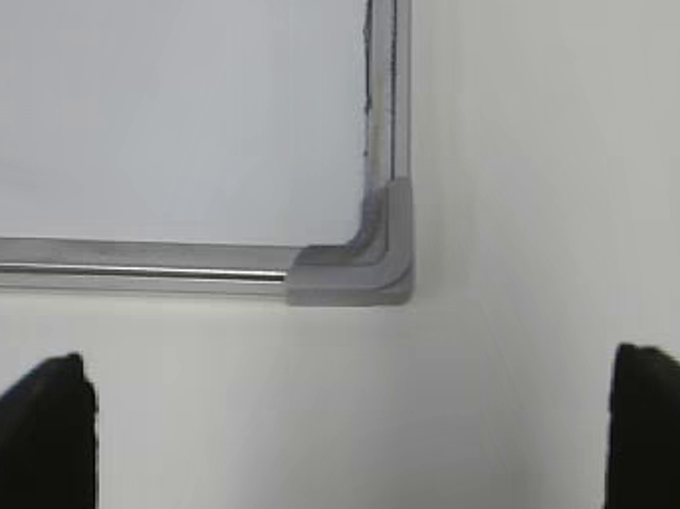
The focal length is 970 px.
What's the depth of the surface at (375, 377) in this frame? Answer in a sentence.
The distance from the camera to the surface at (375, 377) is 35.0 cm.

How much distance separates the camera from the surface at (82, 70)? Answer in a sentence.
The surface at (82, 70) has a depth from the camera of 39.9 cm.

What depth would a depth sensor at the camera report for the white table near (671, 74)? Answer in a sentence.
The white table near (671, 74) is at a depth of 40.8 cm.

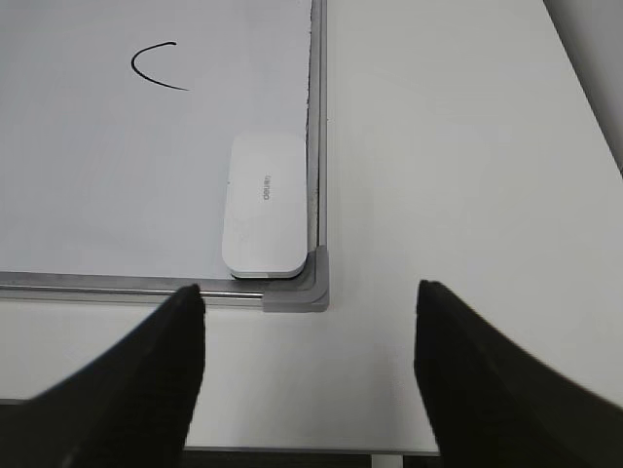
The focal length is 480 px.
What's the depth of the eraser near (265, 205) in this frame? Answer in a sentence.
The distance from the camera to the eraser near (265, 205) is 38.5 cm.

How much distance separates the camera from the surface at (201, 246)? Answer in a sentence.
The surface at (201, 246) has a depth from the camera of 36.3 cm.

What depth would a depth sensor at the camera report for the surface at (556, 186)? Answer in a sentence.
The surface at (556, 186) is at a depth of 42.2 cm.

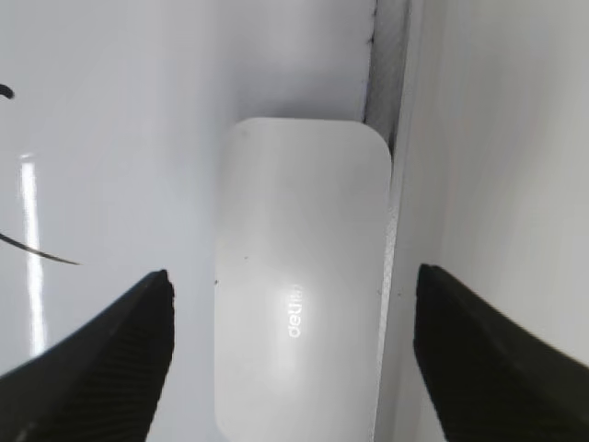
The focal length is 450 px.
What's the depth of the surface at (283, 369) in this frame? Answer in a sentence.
The distance from the camera to the surface at (283, 369) is 18.9 cm.

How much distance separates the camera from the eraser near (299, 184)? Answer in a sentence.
The eraser near (299, 184) has a depth from the camera of 17.3 cm.

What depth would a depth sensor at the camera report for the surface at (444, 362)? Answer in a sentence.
The surface at (444, 362) is at a depth of 10.0 cm.

